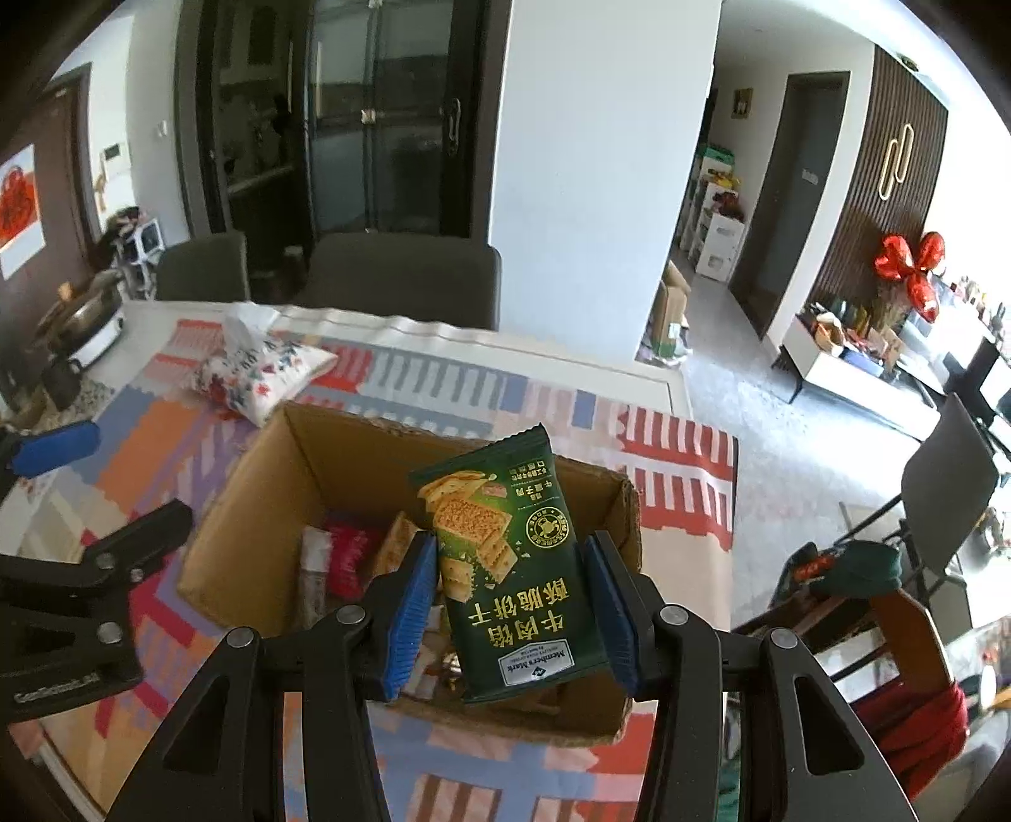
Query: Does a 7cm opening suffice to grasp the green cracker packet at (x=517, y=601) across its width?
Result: Yes.
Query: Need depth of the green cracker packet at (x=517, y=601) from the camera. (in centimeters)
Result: 10.5cm.
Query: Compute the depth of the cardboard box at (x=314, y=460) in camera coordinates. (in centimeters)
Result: 26.2cm.
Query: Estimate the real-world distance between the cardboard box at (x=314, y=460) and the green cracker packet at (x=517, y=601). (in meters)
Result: 0.217m.
